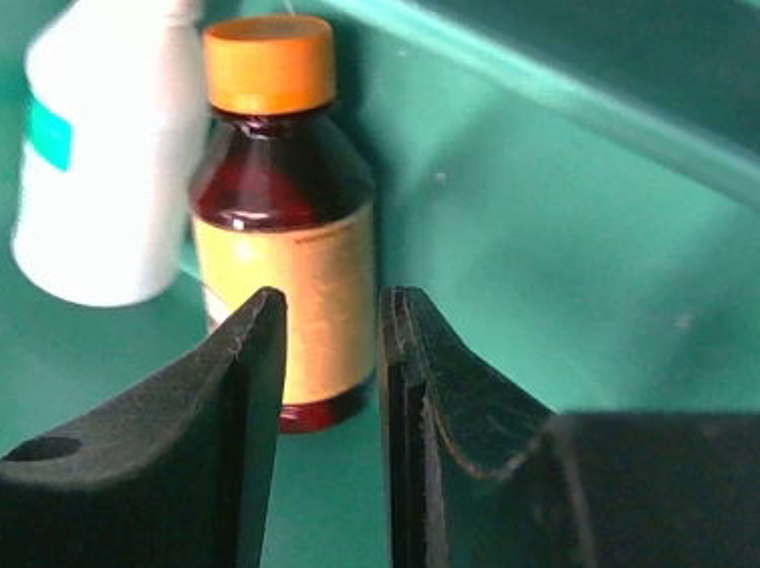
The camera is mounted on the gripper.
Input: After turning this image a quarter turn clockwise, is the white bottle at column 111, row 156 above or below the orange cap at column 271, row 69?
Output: above
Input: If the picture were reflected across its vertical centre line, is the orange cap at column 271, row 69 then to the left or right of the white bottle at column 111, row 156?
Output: left
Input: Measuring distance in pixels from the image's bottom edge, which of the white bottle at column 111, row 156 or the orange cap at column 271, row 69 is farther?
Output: the orange cap
